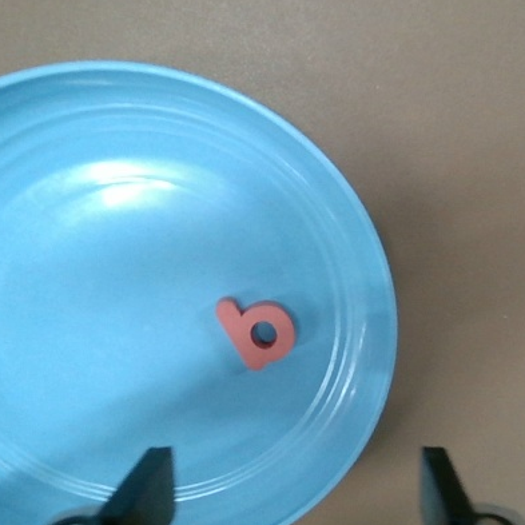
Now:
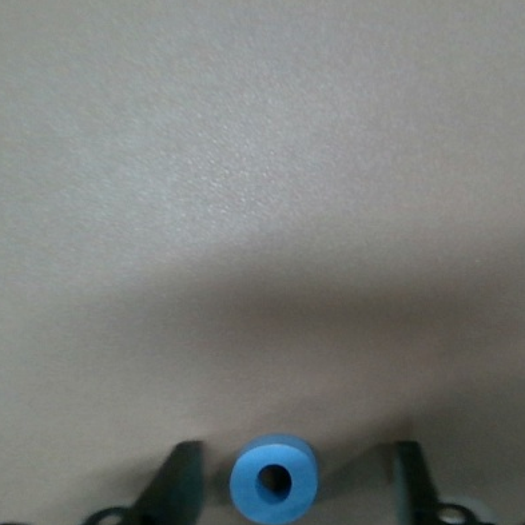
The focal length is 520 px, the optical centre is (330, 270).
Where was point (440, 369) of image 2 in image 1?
out of view
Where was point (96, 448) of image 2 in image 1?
out of view
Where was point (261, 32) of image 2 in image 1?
out of view
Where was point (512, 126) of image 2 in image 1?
out of view
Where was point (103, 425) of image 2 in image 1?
out of view
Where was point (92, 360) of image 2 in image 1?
out of view
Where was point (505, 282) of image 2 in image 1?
out of view
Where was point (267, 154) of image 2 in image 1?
out of view
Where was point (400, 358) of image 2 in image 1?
out of view
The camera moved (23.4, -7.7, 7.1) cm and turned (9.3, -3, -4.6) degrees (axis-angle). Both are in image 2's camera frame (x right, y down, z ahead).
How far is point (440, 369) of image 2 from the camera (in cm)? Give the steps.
Match in image 1: out of view, so can't triangulate
Estimated depth ≈ 15.5 cm
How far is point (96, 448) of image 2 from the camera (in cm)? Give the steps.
Match in image 1: out of view, so can't triangulate
Estimated depth ≈ 15.0 cm
